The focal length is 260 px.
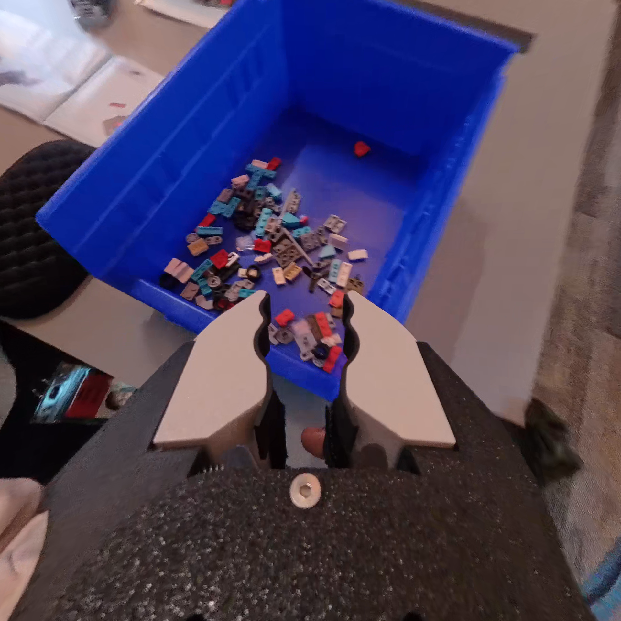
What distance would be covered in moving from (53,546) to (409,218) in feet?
0.893

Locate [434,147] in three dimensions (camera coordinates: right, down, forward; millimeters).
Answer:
(132, -174, 278)

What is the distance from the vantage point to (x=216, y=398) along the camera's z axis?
72 millimetres

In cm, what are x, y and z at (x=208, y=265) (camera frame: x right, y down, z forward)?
(-9.7, -4.2, 24.7)

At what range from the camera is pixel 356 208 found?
0.895ft

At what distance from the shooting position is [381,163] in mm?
289

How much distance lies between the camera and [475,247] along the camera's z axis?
26.7 centimetres

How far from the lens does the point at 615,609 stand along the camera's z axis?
758 mm

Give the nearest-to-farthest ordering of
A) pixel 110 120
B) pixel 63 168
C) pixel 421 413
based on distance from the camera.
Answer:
pixel 421 413 → pixel 63 168 → pixel 110 120

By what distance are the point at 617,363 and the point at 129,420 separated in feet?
4.847

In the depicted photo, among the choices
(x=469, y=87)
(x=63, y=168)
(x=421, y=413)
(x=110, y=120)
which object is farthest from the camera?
(x=110, y=120)

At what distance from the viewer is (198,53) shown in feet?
0.626

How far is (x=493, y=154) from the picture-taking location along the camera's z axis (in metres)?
0.300

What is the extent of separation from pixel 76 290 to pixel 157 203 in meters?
0.121

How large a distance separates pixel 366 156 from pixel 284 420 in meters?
0.287

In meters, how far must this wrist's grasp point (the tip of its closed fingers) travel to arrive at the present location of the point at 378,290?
0.090

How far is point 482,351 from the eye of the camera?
0.237 meters

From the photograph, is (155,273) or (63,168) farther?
(63,168)

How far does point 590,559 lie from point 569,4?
4.442 feet

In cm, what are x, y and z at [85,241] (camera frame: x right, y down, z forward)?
(-15.2, -4.7, 17.7)

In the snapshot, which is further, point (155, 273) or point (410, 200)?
point (410, 200)

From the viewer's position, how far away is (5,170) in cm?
27.8

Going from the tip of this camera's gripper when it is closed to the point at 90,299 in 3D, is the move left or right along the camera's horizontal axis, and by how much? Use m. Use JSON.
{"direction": "left", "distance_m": 0.202}

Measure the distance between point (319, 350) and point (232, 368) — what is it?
14.8cm

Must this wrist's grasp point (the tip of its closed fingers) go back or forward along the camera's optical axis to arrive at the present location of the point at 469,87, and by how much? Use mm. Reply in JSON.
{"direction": "forward", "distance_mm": 79}

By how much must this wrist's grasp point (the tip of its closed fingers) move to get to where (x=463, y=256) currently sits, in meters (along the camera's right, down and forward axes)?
(0.156, -0.046, 0.119)

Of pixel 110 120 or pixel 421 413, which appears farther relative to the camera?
pixel 110 120
